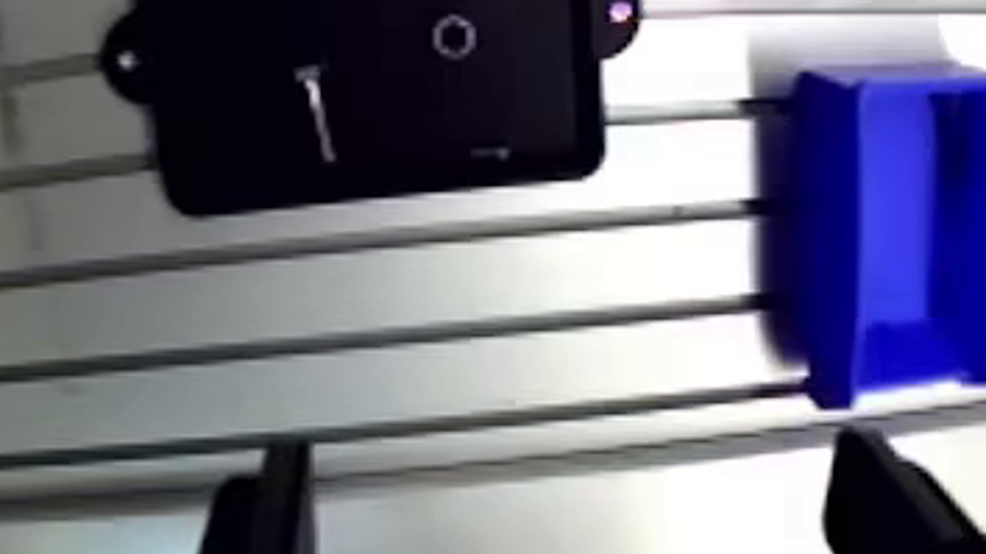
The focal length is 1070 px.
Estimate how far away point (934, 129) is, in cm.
48.1
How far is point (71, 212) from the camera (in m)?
0.50
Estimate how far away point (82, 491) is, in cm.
55.3
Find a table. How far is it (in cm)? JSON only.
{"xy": [324, 335], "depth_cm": 52.5}
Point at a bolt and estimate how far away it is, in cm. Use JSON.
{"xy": [316, 107], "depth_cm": 46.5}
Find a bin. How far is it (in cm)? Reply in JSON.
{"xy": [909, 224], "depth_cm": 50.0}
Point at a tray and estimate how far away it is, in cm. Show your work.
Position in the image: (218, 182)
Endpoints: (101, 58), (636, 3)
Span in pixels = √((636 − 101)² + (58 − 3)²) = 538 px
Actual span ≈ 24.1 cm
Depth = focal length × actual span ÷ span in pixels = 1070 × 24.1 ÷ 538 = 47.9 cm
